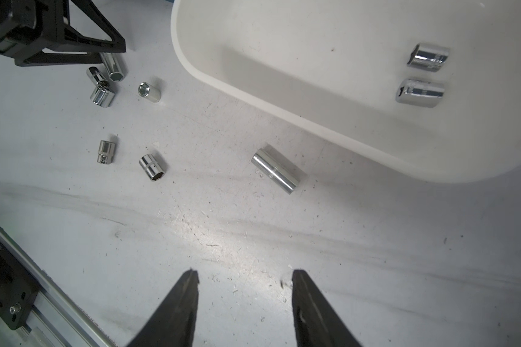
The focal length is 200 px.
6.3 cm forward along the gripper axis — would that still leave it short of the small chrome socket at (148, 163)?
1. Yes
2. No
1
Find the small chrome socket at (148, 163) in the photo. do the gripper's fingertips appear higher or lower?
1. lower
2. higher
1
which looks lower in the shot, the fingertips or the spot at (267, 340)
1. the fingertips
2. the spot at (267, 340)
2
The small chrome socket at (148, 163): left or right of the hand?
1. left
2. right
1
